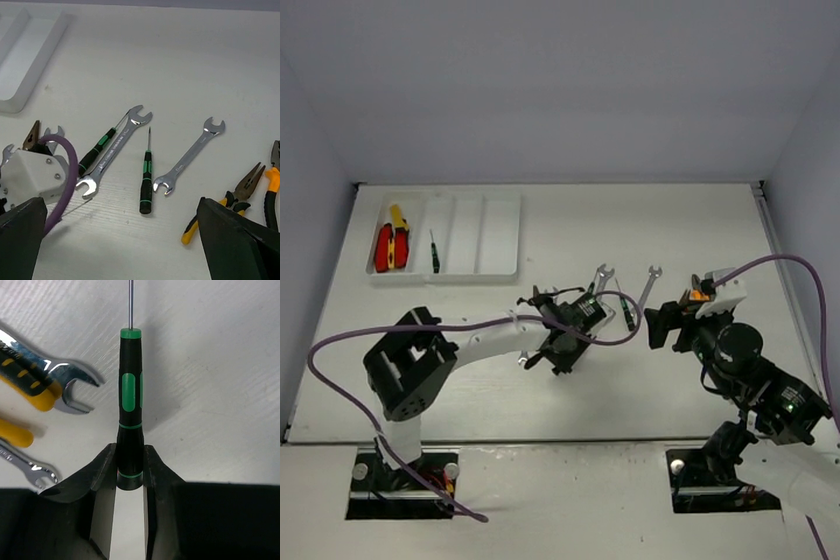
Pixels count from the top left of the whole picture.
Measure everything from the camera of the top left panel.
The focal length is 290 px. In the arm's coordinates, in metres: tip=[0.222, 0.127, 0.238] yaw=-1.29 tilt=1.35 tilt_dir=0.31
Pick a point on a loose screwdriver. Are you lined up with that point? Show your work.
Loose screwdriver: pixel (145, 182)
Going straight down, the gripper lands at: (149, 272)
Offset right in the picture ≈ 0.001 m
Offset up in the picture ≈ 0.118 m
Picture right, in the arm's axes = (cos(yaw), sin(yaw)) = (cos(-1.29), sin(-1.29)) = (0.277, -0.961)
Picture up, in the arm's axes = (-sin(yaw), cos(yaw)) = (0.961, 0.277)
Move = offset right × picture right + offset up × picture up = 0.001 × (0.277, -0.961) + 0.118 × (0.961, 0.277) = (0.114, 0.032) m
Target = tip + move = (0.222, 0.127) + (0.114, 0.032) = (0.336, 0.159) m
Length of the move = √(0.114² + 0.032²) = 0.118 m
Lined up (within 0.02 m)? 0.118 ≥ 0.02, so no
